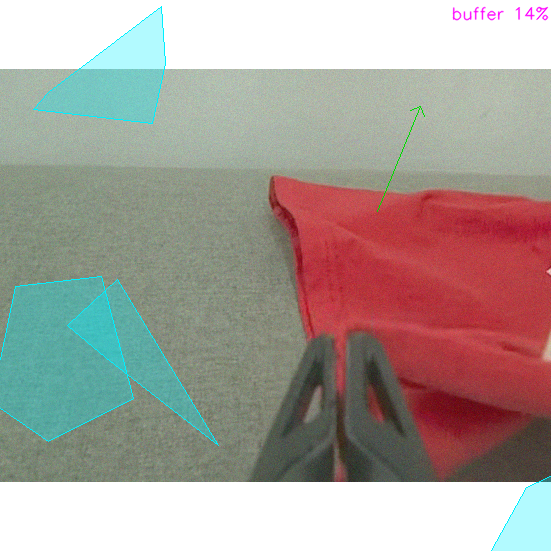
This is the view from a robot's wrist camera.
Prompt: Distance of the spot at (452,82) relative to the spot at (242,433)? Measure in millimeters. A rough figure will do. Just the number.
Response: 402

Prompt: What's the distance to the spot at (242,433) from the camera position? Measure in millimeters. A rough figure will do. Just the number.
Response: 210

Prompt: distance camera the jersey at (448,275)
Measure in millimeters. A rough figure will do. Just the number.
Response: 259

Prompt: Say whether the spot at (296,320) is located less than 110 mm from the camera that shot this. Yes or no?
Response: no

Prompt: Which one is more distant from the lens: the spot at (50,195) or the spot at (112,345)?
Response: spot at (50,195)

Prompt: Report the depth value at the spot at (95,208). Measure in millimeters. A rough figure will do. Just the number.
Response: 335

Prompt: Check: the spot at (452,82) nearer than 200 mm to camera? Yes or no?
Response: no

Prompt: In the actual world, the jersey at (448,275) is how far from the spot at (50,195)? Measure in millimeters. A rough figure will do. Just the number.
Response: 237

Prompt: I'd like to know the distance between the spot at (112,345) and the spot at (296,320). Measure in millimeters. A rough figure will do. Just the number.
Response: 80

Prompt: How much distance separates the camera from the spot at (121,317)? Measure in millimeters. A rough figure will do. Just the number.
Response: 258

